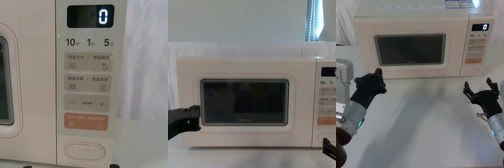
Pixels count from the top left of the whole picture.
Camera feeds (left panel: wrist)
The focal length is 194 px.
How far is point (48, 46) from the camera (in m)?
0.237
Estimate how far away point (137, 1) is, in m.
0.478
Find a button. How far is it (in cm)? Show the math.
Location: (85, 151)
Edge pixels: (64, 149), (104, 153)
Size in pixels = sqrt((104 - 64)^2 + (153 - 149)^2) = 40 px
Real size ≈ 5.7 cm
Distance from the camera = focal length * real size / size in pixels = 194 * 5.7 / 40 = 27.6 cm
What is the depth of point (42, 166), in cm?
31.0
